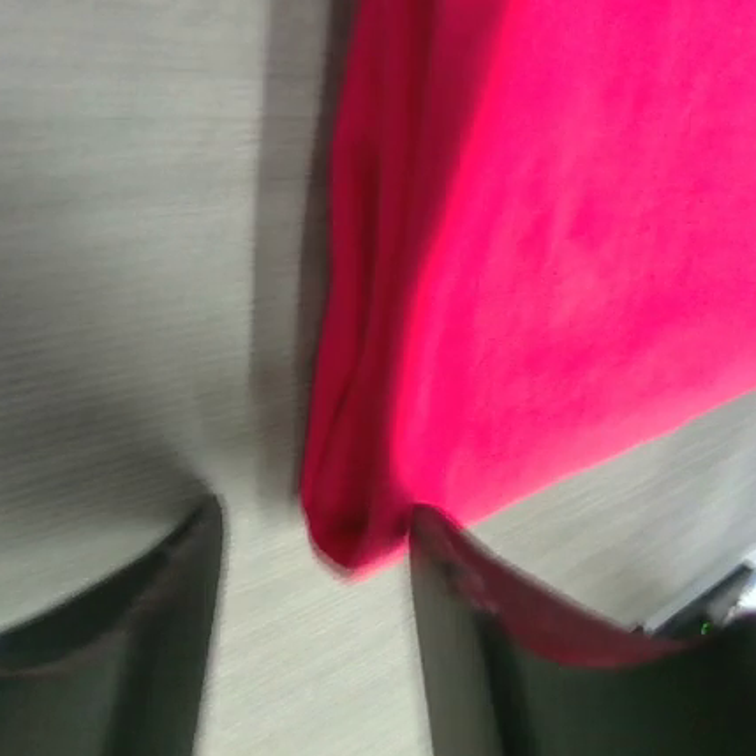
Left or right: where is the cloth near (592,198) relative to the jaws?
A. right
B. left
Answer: A
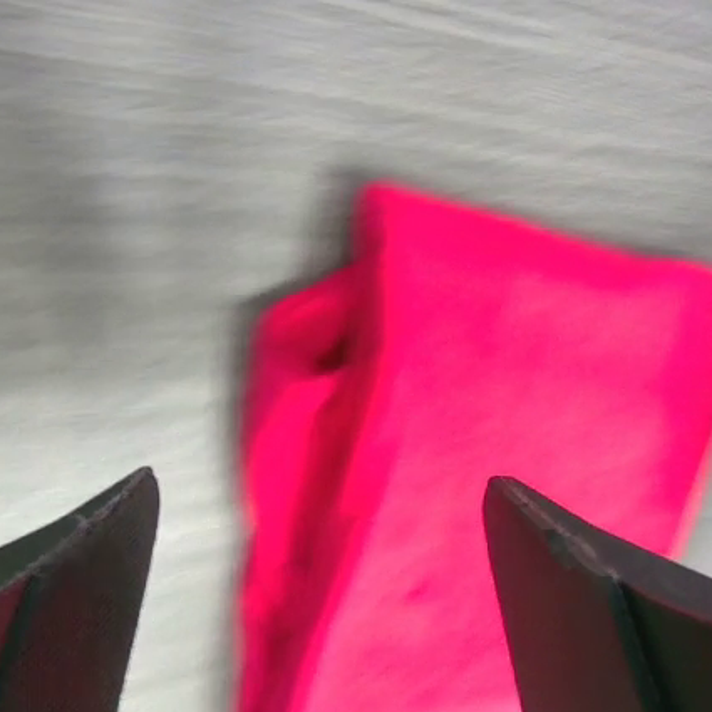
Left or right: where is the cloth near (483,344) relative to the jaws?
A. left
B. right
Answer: B
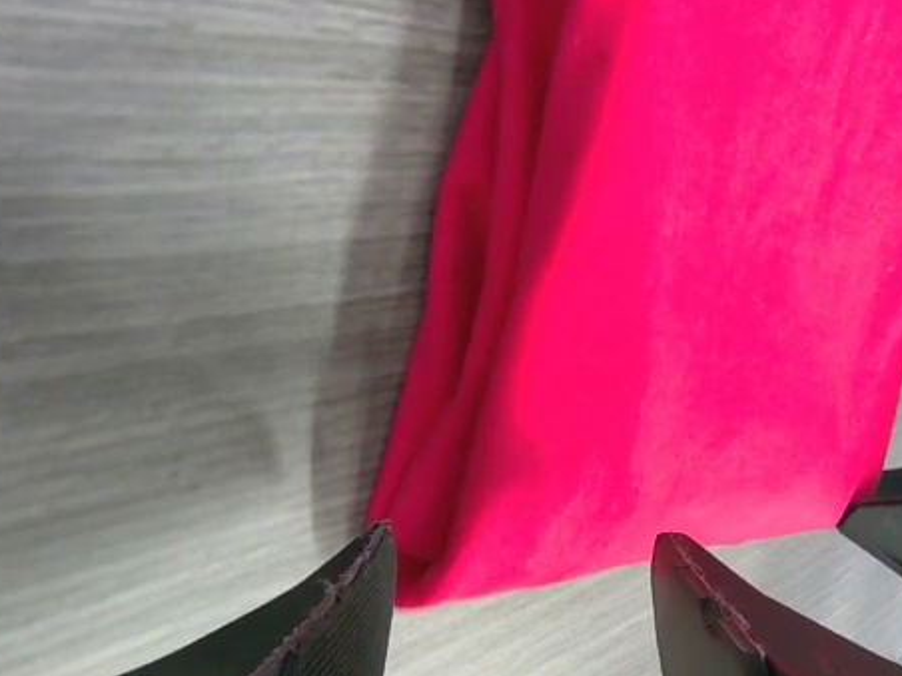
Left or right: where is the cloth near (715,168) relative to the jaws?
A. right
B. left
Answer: A
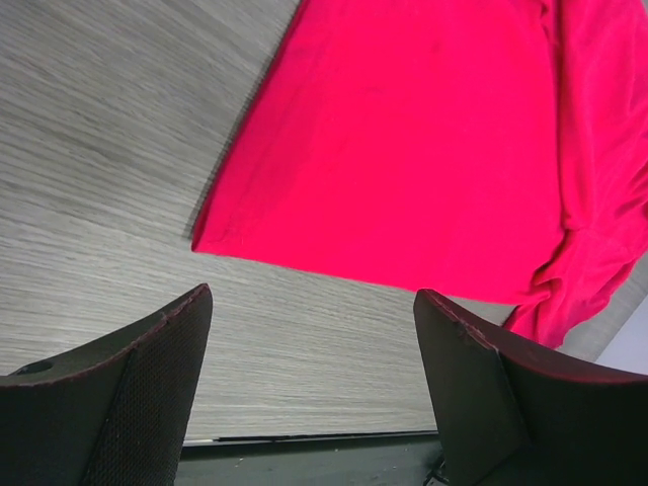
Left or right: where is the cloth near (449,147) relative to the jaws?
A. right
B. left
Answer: A
